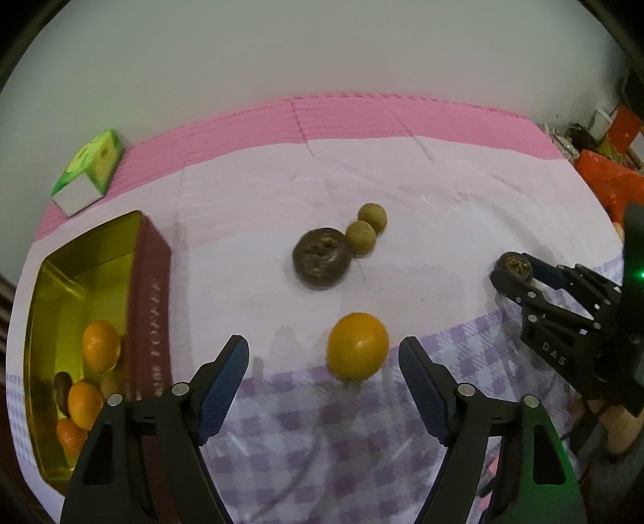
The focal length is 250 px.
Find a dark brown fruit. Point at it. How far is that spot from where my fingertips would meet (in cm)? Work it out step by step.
Where the fingertips would meet: at (322, 337), depth ≈ 13.1 cm
Dark brown fruit: at (323, 253), depth ≈ 16.5 cm
Ahead = object depth − fingertip depth = 16.5 − 13.1 = 3.4 cm
Right of the fingertips ≈ 0.0 cm
Down from the fingertips ≈ -4.8 cm
Distance = √(ahead² + right² + down²) = √(3.4² + 0.0² + (-4.8)²) = 5.9 cm
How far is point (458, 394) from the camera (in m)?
0.07
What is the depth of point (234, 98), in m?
0.31
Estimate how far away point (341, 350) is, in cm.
12.7
